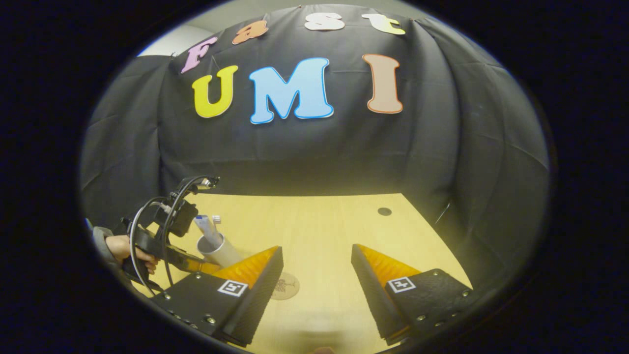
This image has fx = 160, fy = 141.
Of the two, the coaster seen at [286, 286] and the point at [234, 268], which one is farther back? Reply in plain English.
The coaster seen at [286, 286], it's more distant.
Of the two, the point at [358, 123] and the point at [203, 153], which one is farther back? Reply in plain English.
The point at [203, 153], it's more distant.
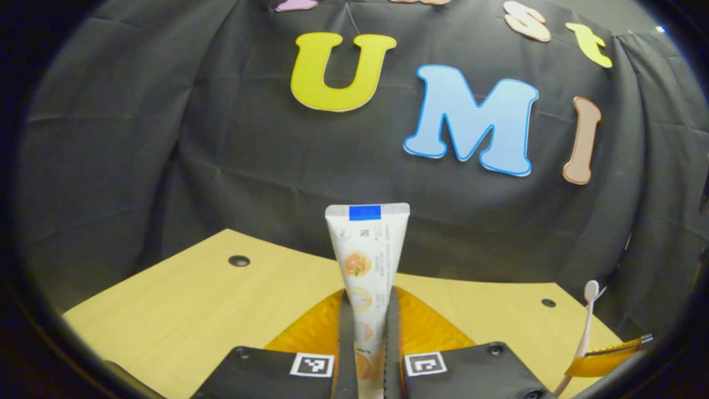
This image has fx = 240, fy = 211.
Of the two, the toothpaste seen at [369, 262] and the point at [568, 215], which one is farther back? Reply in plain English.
The point at [568, 215], it's more distant.
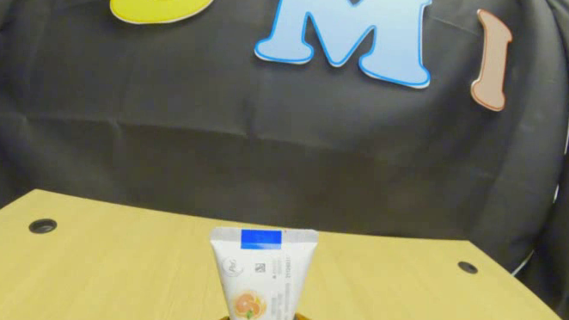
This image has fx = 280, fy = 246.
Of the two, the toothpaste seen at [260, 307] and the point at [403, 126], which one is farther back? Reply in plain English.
The point at [403, 126], it's more distant.
